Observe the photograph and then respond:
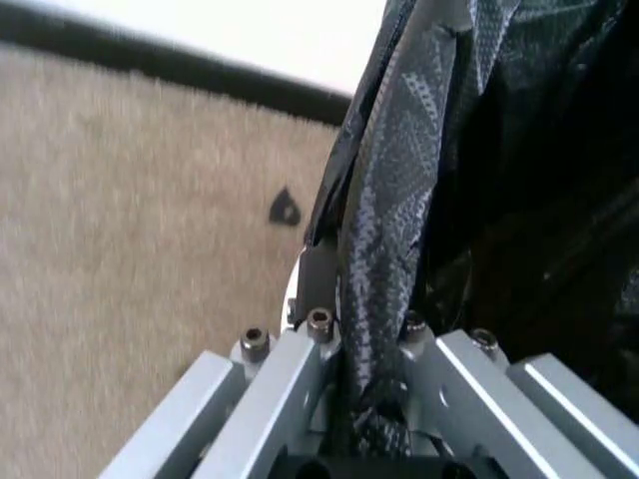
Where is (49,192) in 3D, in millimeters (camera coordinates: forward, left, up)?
(363, 305, 42)

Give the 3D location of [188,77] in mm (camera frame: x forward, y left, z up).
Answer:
(458, 185, 175)

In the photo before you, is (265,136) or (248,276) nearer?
(248,276)

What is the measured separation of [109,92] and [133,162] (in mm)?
87

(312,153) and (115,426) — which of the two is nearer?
(115,426)

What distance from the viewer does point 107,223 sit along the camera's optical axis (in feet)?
1.228

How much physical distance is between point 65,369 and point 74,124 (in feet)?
0.747

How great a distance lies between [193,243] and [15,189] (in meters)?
0.189

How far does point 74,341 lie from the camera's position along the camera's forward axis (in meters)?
0.322

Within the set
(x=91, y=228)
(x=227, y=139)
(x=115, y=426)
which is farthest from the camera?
(x=227, y=139)

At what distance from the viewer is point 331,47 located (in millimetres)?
445

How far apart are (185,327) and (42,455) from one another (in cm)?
14.1

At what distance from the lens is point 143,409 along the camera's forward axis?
0.318m

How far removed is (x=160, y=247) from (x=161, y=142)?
0.115m

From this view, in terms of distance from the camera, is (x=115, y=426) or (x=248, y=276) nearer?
(x=115, y=426)

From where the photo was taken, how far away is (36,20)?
0.389 meters

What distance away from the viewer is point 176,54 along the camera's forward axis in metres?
0.435

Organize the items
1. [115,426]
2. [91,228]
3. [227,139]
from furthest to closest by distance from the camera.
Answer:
[227,139] > [91,228] > [115,426]

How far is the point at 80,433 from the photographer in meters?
0.293

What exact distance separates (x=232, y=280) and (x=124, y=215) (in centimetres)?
14.0

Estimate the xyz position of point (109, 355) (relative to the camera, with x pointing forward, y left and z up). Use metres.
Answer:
(0.328, 0.214, -0.088)

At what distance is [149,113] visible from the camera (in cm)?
43.5

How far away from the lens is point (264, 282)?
1.367ft
